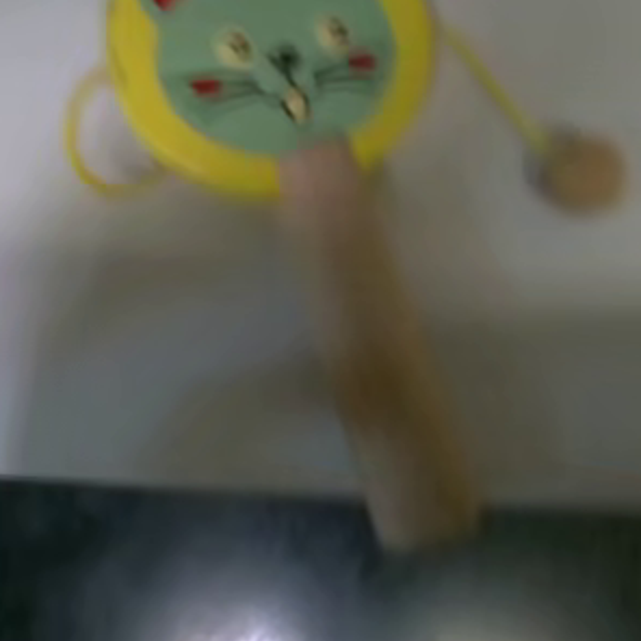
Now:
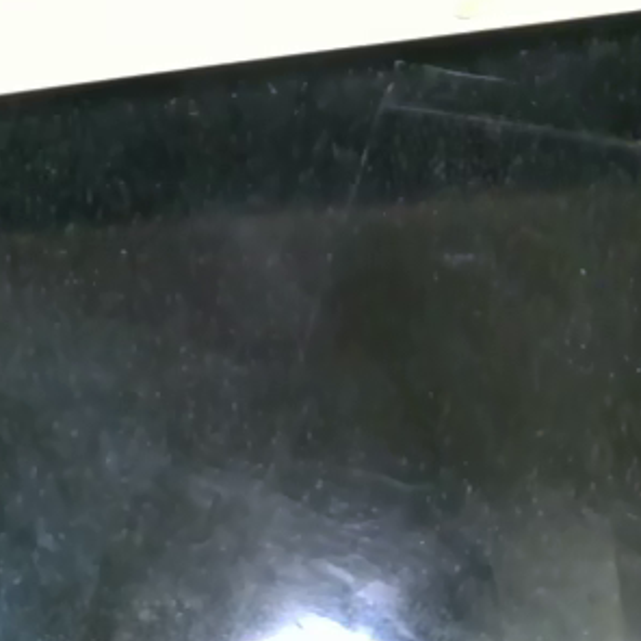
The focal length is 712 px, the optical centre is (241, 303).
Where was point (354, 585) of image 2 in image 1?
out of view
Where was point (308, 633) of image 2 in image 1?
out of view
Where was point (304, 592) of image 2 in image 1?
out of view
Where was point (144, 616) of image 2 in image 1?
out of view
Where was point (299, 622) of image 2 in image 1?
out of view
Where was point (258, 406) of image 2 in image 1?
out of view
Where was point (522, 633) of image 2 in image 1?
out of view
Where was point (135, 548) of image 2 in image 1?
out of view
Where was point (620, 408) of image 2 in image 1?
out of view
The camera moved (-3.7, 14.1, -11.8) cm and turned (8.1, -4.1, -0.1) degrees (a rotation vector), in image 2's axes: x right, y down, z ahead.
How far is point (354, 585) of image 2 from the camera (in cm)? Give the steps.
Same point in image 1: out of view, so can't triangulate
Depth by eye ≈ 27.8 cm
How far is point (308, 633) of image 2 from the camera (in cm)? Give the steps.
Same point in image 1: out of view, so can't triangulate
Depth by eye ≈ 27.8 cm
